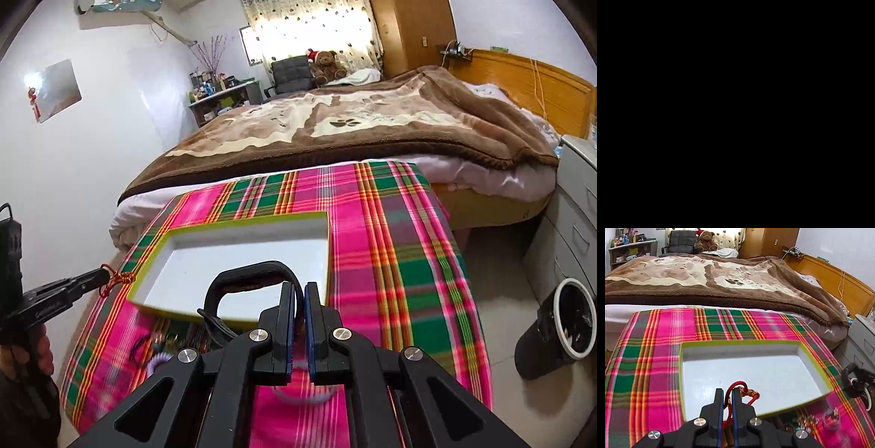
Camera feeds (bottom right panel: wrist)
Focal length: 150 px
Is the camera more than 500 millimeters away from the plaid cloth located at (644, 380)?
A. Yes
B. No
B
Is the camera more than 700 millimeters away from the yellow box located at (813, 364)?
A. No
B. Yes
A
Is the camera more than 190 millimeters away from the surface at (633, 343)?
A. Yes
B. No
A
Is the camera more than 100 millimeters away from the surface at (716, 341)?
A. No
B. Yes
B
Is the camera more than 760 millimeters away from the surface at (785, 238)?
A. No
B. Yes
B
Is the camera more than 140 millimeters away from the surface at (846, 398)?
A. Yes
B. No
A
